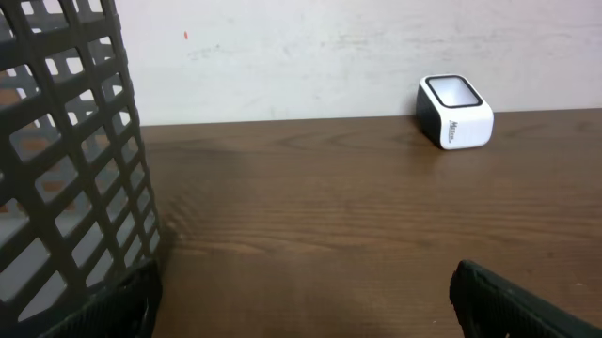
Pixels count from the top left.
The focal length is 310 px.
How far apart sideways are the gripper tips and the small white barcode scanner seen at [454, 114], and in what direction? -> Approximately 0.224 m to the right.
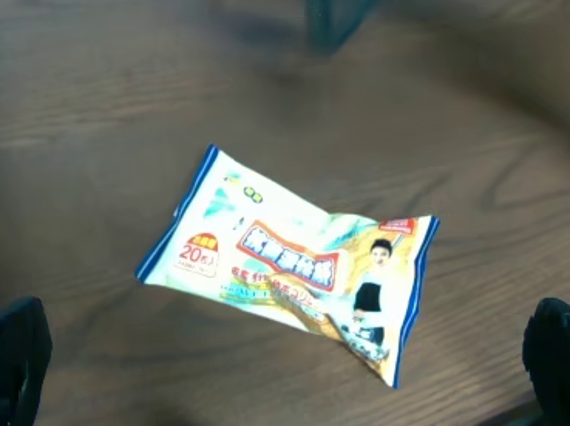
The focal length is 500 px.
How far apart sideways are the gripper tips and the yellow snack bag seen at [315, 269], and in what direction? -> Approximately 0.026 m to the right.
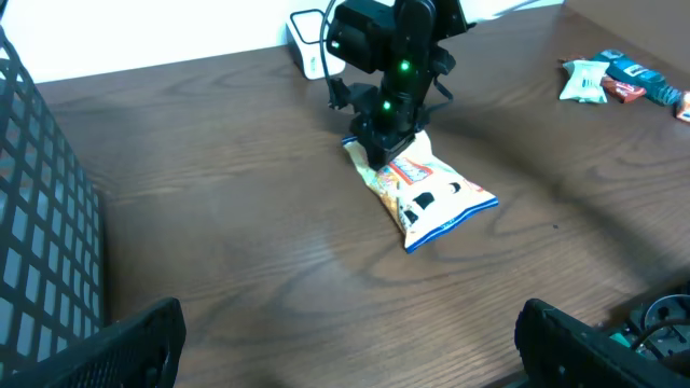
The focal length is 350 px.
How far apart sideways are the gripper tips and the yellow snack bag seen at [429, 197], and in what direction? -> Approximately 0.110 m to the right.
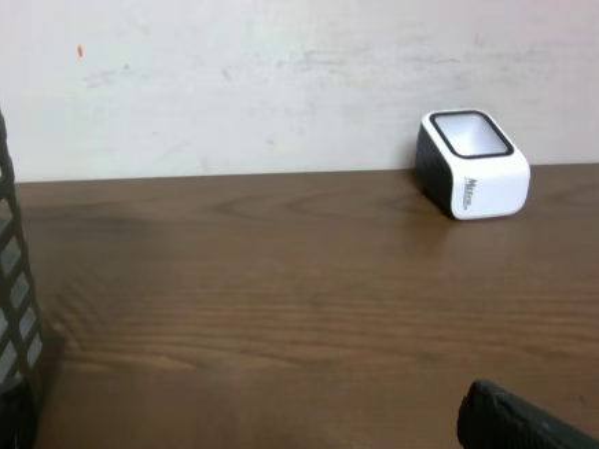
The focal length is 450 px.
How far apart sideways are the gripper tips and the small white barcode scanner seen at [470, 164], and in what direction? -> Approximately 0.230 m to the right.
